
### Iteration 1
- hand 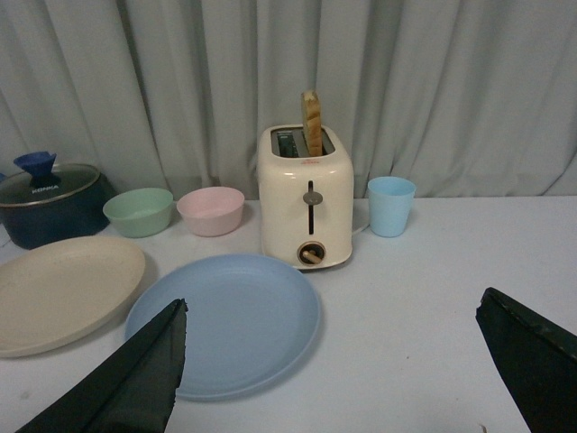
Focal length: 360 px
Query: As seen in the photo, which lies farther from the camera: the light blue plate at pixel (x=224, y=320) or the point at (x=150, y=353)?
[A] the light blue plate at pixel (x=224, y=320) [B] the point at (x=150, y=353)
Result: [A] the light blue plate at pixel (x=224, y=320)
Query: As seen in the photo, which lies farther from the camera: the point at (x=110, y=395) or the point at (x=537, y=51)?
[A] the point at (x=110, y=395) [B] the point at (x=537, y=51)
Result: [B] the point at (x=537, y=51)

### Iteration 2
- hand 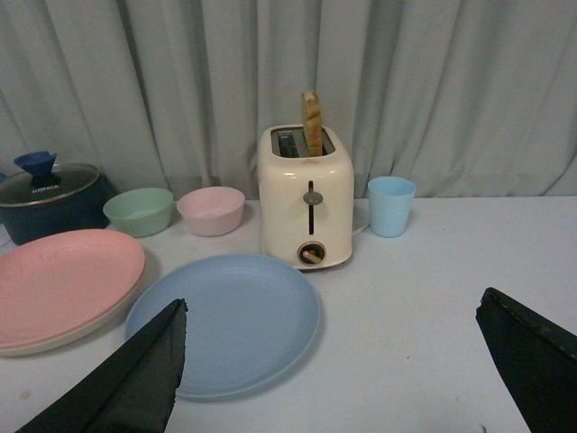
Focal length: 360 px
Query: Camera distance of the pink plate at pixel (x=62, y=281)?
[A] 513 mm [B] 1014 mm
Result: [A] 513 mm
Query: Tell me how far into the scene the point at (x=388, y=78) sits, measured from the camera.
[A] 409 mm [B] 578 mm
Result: [B] 578 mm

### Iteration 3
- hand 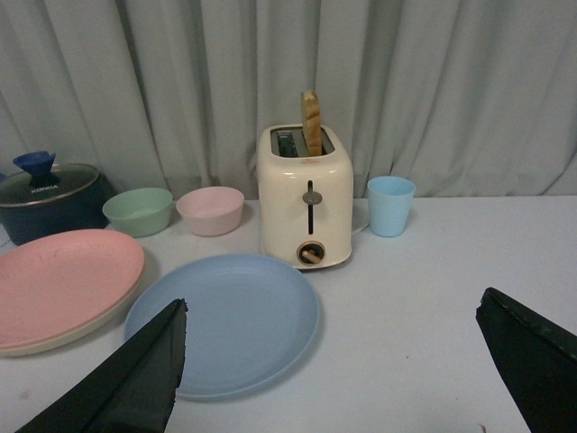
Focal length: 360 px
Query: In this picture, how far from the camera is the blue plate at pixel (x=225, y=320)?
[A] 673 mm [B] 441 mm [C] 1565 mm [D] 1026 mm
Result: [B] 441 mm
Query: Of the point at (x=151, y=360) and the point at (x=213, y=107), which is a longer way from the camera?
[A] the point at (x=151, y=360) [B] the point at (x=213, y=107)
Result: [B] the point at (x=213, y=107)
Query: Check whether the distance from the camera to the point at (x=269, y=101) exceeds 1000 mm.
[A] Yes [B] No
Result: [B] No
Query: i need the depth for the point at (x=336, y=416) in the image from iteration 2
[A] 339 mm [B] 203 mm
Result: [A] 339 mm
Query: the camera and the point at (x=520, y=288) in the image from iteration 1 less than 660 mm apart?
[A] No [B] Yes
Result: [B] Yes
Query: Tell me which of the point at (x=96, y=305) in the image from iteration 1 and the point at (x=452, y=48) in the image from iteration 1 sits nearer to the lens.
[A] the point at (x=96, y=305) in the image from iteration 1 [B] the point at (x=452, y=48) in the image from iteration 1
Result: [A] the point at (x=96, y=305) in the image from iteration 1
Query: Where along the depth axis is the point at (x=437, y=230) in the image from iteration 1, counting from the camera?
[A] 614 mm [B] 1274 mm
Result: [A] 614 mm
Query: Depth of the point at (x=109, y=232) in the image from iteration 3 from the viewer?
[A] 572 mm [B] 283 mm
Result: [A] 572 mm
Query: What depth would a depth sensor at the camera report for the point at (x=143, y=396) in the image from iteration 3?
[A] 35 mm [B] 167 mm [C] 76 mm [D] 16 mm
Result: [C] 76 mm
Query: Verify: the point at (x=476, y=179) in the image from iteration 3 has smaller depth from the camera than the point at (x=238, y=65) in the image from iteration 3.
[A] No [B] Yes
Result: [A] No
